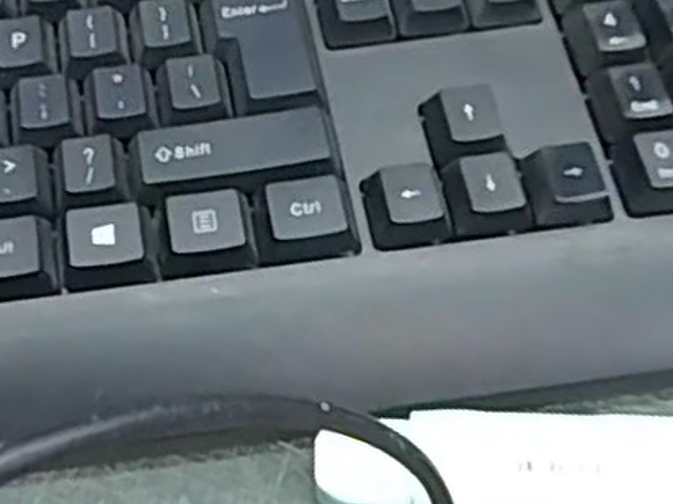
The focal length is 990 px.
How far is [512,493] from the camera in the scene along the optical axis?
0.737 feet

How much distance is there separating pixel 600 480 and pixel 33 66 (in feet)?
0.529

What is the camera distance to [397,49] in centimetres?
26.2

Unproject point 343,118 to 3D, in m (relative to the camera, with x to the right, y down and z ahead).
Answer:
(0.000, -0.034, 0.252)

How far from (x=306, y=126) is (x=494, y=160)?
0.045 metres

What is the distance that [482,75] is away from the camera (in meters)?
0.265

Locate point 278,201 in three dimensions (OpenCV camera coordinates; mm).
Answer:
(-15, -12, 235)

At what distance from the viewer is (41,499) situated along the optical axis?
227mm

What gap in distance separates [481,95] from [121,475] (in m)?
0.127

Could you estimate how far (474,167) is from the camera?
247mm

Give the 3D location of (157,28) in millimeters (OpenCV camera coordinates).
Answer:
(-47, -58, 249)

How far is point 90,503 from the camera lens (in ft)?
0.750

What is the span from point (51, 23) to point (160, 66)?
0.105 feet

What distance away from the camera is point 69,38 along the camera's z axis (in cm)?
24.5

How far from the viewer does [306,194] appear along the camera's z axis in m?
0.237

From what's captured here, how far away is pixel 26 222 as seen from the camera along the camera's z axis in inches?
8.88
